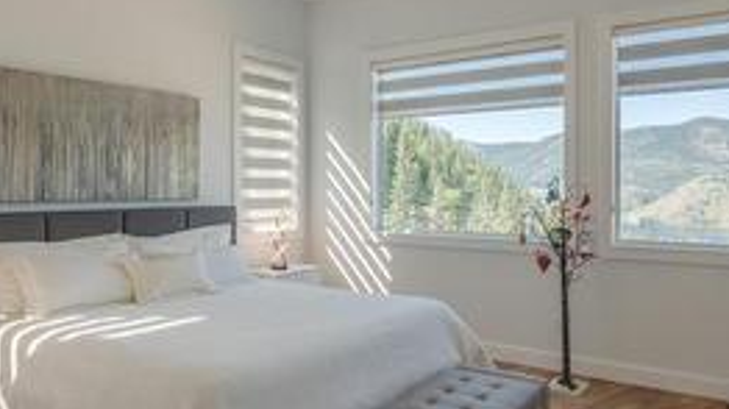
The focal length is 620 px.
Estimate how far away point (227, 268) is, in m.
3.90
